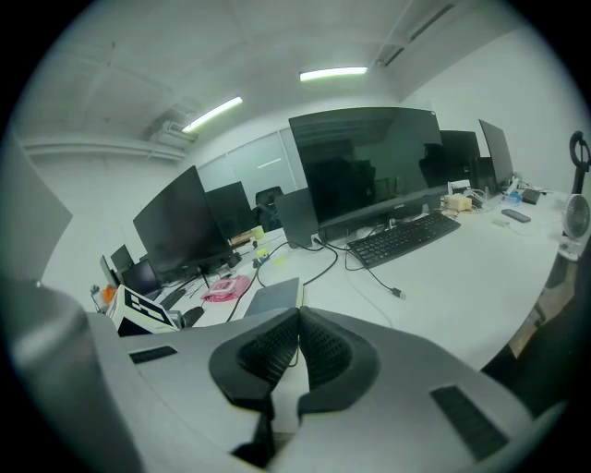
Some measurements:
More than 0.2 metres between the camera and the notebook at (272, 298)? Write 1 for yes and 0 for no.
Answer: 1
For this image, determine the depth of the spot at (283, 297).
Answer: Looks like 32.7 centimetres.
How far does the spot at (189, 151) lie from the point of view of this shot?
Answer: The depth is 266.7 centimetres.
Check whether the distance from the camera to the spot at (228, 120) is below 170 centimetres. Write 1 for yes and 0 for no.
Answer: 0
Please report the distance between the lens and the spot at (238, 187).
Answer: Around 98.9 centimetres.
